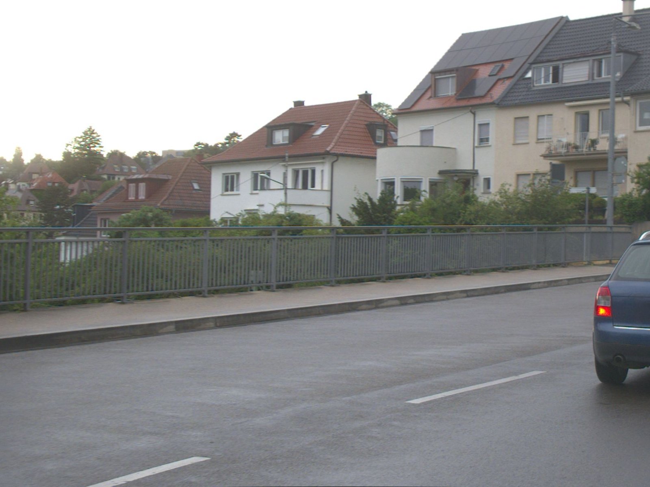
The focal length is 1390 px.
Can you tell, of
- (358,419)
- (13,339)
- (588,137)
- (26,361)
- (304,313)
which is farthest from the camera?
(588,137)

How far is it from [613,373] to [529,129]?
60908 mm

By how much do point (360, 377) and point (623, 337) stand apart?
8.95 feet

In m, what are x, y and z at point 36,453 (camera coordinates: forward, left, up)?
(9.03, 1.87, -1.35)

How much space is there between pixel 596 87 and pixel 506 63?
9.17 m

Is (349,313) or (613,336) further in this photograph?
(349,313)

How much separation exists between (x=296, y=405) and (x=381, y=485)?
10.5ft

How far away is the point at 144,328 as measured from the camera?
18.5 m

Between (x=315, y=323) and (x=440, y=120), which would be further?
(x=440, y=120)

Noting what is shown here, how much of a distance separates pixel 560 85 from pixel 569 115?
2.20 meters

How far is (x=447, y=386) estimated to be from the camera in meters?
12.5

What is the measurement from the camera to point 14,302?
20.3 m

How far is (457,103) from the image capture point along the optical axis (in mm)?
76406

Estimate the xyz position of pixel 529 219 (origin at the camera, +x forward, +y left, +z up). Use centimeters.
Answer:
(4461, -657, 76)

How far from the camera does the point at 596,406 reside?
37.8 ft

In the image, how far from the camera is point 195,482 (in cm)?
790

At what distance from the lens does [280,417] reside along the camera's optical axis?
34.8 ft

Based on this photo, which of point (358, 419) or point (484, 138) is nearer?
point (358, 419)

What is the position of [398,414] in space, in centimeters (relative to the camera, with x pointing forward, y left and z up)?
(1079, -57, -132)

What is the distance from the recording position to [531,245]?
37.0 metres

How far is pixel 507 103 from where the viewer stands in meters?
73.5

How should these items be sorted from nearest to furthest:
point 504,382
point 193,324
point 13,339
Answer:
point 504,382 < point 13,339 < point 193,324

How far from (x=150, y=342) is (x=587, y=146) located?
2071 inches
